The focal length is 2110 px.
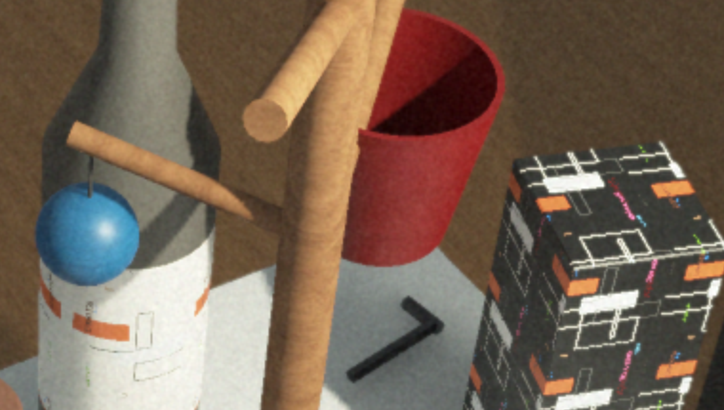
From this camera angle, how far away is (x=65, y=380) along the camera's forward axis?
0.94 metres

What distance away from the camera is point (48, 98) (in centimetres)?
225.1

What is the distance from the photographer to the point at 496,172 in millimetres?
2239

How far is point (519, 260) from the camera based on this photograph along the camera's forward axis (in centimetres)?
92.6

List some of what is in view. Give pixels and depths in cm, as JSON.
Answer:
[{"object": "hex key", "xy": [402, 342], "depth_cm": 108.0}, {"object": "ball", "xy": [86, 235], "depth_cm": 78.6}, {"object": "bottle", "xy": [157, 309], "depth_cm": 91.0}]

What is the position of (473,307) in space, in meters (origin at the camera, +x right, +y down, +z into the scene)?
(0.059, 0.054, 1.115)

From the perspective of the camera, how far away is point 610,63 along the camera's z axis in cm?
240.7

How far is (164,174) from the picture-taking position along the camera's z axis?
0.77 m

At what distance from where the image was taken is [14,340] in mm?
1976

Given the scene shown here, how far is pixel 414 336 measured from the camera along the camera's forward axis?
108.4 centimetres
